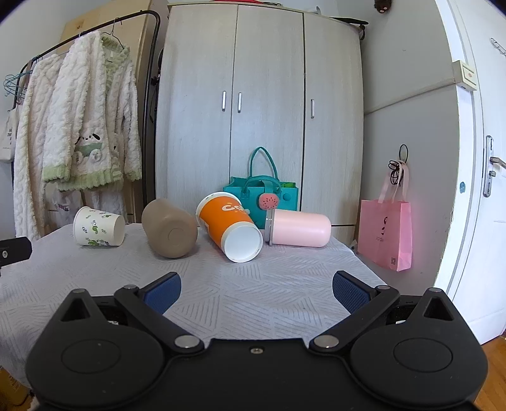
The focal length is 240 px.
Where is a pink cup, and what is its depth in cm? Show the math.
Pixel: (298, 228)
Opposite edges: (265, 225), (330, 234)
Span in the image = sqrt((330 - 265)**2 + (234 - 225)**2) = 66 px
Actual span ~ 11.2 cm
Distance = focal length * actual span / span in the image = 240 * 11.2 / 66 = 40.7 cm
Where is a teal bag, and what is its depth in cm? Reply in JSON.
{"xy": [253, 203], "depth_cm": 90.2}
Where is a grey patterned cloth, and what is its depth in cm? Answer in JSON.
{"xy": [246, 284], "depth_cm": 27.2}
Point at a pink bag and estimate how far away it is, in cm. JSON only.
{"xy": [386, 234], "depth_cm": 83.3}
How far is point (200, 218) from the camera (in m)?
0.398
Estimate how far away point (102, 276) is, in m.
0.251
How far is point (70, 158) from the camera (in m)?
0.563
